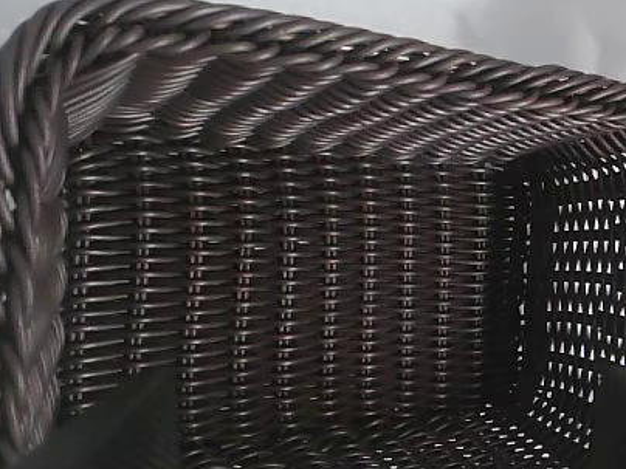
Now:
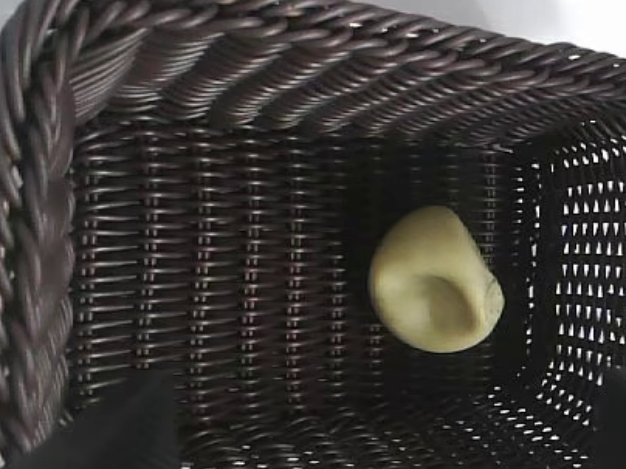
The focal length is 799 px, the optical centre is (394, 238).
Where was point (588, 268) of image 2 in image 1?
[578, 286]
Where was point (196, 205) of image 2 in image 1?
[188, 224]
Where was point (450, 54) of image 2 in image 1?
[441, 77]
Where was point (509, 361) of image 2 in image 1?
[499, 378]
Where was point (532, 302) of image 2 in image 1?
[523, 319]
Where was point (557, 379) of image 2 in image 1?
[548, 397]
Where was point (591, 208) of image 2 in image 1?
[581, 226]
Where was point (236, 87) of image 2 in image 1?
[228, 108]
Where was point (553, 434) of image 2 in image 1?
[545, 451]
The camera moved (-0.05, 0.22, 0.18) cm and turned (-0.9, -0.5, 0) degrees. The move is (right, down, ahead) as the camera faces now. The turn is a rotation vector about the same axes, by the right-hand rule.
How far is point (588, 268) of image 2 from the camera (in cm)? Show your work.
Match in image 1: (578, 286)
Lens distortion: small
Without the rotation = (578, 286) rotated by (0.9, 0.5, 0) degrees = (585, 274)
Shift in y = 274 - 268 = 6 px, too small to triangulate
Depth ≈ 35.8 cm
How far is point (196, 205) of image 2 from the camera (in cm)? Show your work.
Match in image 1: (188, 224)
Lens distortion: small
Without the rotation = (188, 224) rotated by (0.9, 0.5, 0) degrees = (195, 211)
Shift in y = 211 - 205 = 6 px, too small to triangulate
Depth ≈ 29.1 cm
